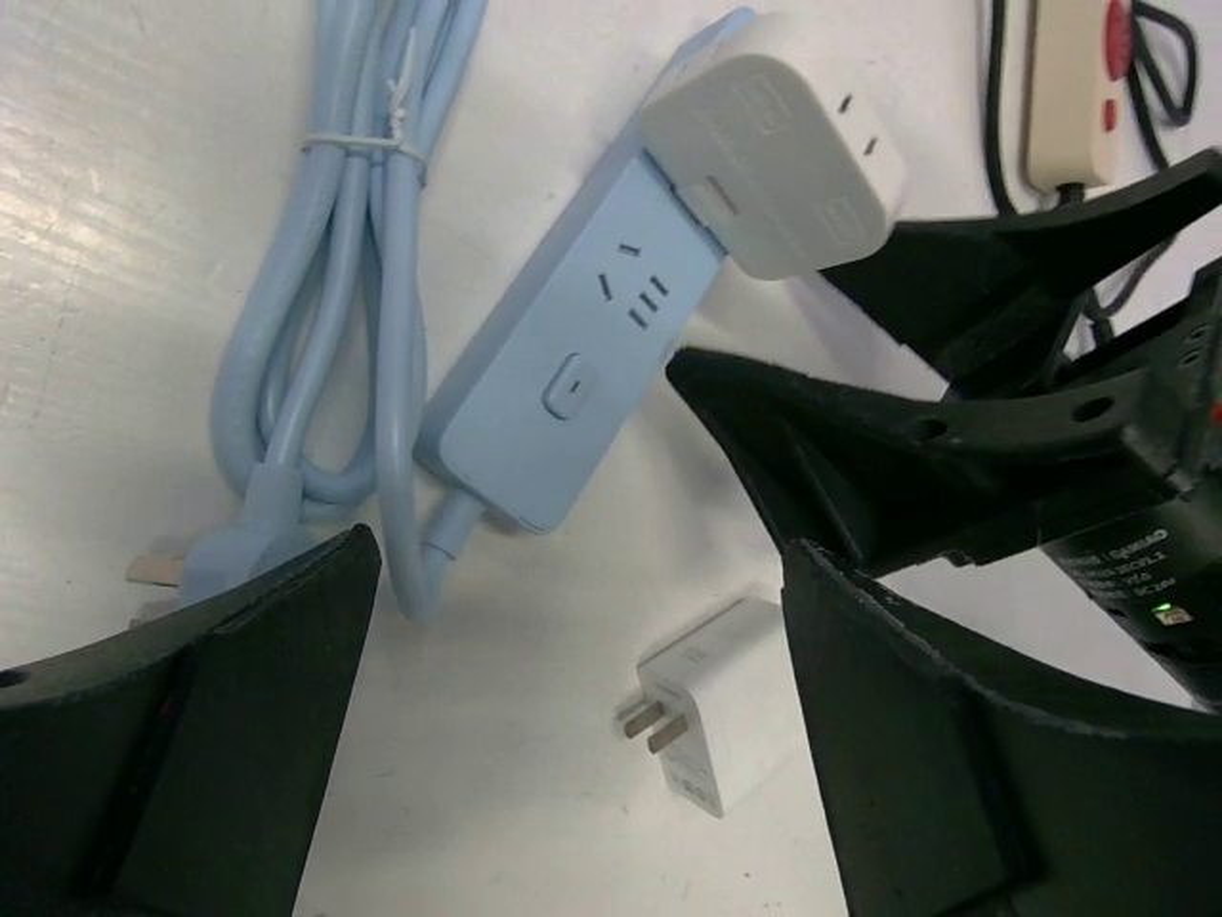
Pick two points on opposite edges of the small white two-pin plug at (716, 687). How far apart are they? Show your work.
Physical size ≈ 5.8 cm
Endpoints: (673, 638), (782, 761)
Apparent size = √((782 - 673)² + (761 - 638)²) = 164 px
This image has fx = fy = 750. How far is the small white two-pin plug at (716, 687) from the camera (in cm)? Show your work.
Depth = focal length · physical size / apparent size = 750 · 5.8 / 164 = 26.5 cm
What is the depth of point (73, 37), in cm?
15.6
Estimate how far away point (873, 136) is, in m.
0.181
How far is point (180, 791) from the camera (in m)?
0.083
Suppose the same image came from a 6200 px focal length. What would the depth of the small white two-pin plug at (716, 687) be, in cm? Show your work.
Depth = focal length · physical size / apparent size = 6200 · 5.8 / 164 = 219.3 cm
